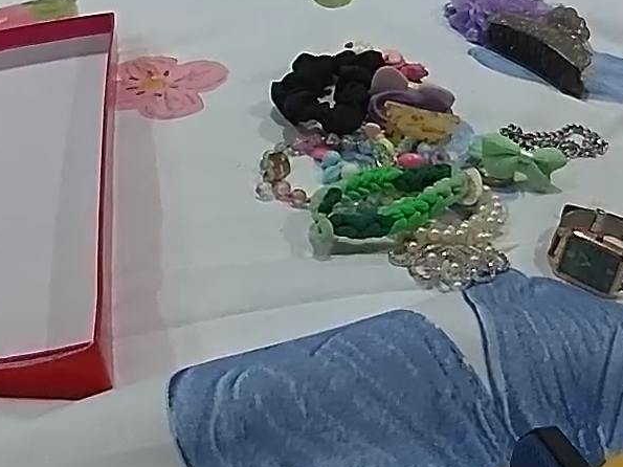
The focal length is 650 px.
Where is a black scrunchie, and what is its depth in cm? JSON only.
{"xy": [302, 94], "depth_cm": 34.3}
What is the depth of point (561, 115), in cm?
37.6
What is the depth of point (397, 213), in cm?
27.1
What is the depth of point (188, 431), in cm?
18.3
